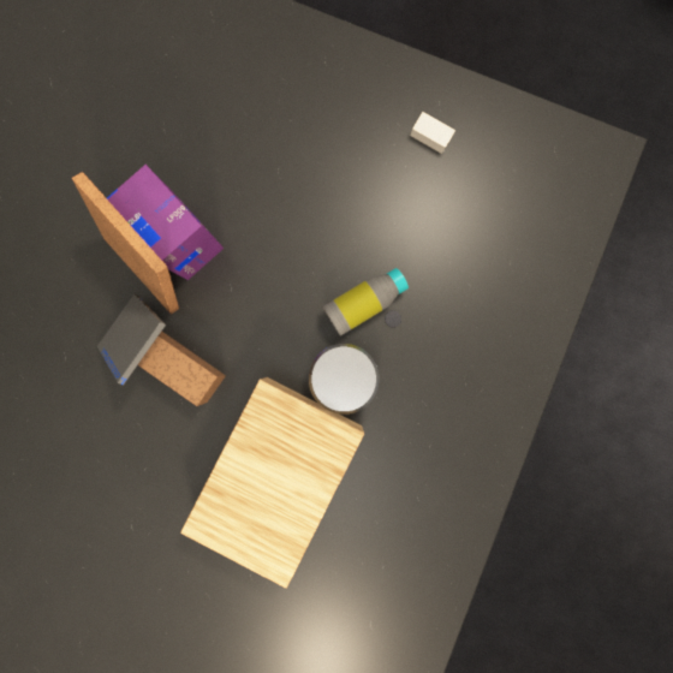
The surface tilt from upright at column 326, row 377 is 90°.
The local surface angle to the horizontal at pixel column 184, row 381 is 0°.
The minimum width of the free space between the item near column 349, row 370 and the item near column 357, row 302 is 1cm.
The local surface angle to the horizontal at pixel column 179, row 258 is 90°.
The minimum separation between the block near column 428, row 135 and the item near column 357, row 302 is 17cm.
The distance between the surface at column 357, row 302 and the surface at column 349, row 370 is 8cm.
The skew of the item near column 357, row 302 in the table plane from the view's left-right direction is 31°.
